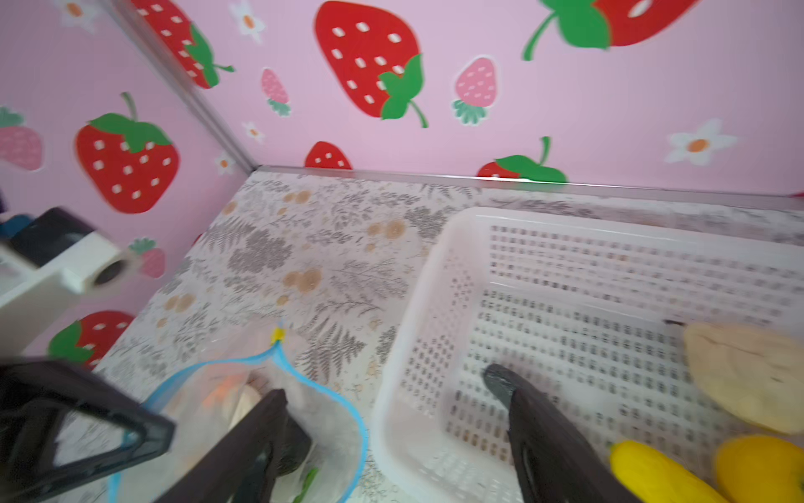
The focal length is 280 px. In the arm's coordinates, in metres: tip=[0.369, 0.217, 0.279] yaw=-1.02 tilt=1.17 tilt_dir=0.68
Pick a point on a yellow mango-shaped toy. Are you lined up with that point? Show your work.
Yellow mango-shaped toy: pixel (654, 477)
Where the gripper would land, going straight down: (468, 463)
Gap right in the image ≈ 0.143 m
Gap up in the image ≈ -0.015 m
Image right, in the arm's axes = (cos(yaw), sin(yaw)) = (cos(-1.02), sin(-1.02)) = (0.523, -0.852)
Image up, in the arm's axes = (-sin(yaw), cos(yaw)) = (0.852, 0.523)
Move = gap right × image right + gap up × image up = 0.143 × (0.523, -0.852) + (-0.015) × (0.852, 0.523) = (0.062, -0.130) m
Goal = tip + move = (0.369, 0.217) + (0.062, -0.130) = (0.431, 0.087) m
Length of the move = √(0.062² + (-0.130)²) = 0.144 m
Lined up (within 0.02 m)? 0.144 ≥ 0.02, so no
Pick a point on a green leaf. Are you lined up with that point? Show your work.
Green leaf: pixel (582, 22)
Where the gripper would land, going straight down: (468, 463)
Gap right in the image ≈ 0.205 m
Gap up in the image ≈ 0.356 m
Image right, in the arm's axes = (cos(yaw), sin(yaw)) = (cos(-1.02), sin(-1.02)) = (0.523, -0.852)
Image up, in the arm's axes = (-sin(yaw), cos(yaw)) = (0.852, 0.523)
Move = gap right × image right + gap up × image up = 0.205 × (0.523, -0.852) + 0.356 × (0.852, 0.523) = (0.411, 0.012) m
Goal = tip + move = (0.369, 0.217) + (0.411, 0.012) = (0.780, 0.229) m
Length of the move = √(0.411² + 0.012²) = 0.411 m
Lined up (within 0.02 m)? 0.411 ≥ 0.02, so no
